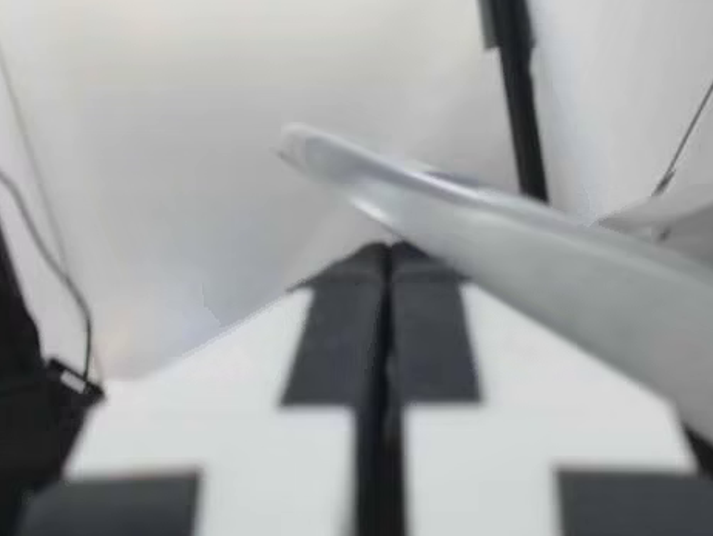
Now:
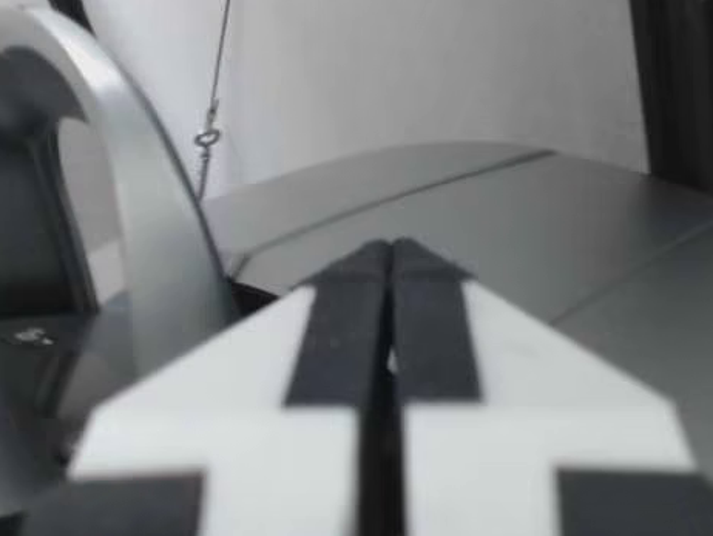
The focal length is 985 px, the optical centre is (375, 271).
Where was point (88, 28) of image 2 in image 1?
[534, 114]
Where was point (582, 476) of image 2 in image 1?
on the gripper
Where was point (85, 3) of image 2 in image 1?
[537, 91]
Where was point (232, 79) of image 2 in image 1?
[693, 150]
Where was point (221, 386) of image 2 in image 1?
on the gripper
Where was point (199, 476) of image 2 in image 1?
on the gripper
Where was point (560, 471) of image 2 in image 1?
on the gripper
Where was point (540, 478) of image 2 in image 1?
on the gripper
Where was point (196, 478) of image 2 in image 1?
on the gripper
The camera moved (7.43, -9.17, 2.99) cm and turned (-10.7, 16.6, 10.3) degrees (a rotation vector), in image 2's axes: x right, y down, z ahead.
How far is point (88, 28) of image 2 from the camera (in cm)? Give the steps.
In image 1: (534, 114)
Lens distortion: small
With the camera's turn undone = (534, 114) rotated by (10.7, -16.6, -10.3) degrees = (198, -84)
Disparity in y = -84 - 28 = -112 px
Pixels from centre = -84 - 271 = -355 px
Depth = (focal length · move down - pixels from centre · move ahead) / disparity = (985 · (-9.17) - (-355) · 2.99) / (-112) = (-9032.45 - (-1061.45)) / (-112) = -7971 / (-112) = 71.2 cm
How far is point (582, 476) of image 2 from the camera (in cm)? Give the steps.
In image 1: it moves with the camera, so can't triangulate
Depth ≈ 6.3 cm
